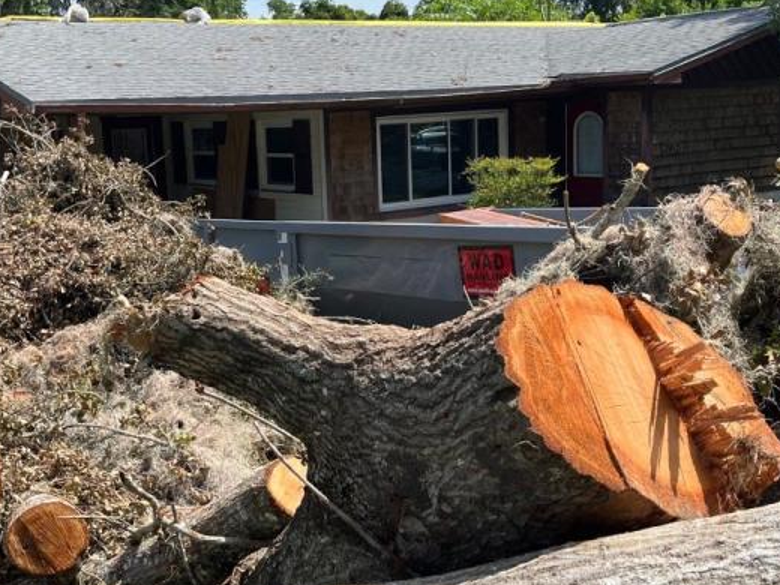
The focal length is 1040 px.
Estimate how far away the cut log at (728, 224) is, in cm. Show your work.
Edges: (706, 189), (725, 268)
Physical size ≈ 37.4 cm
Size in the image = √((725 − 706)² + (268 − 189)²) = 81 px
Distance = focal length × physical size / size in the image = 1040 × 37.4 / 81 = 480.2 cm
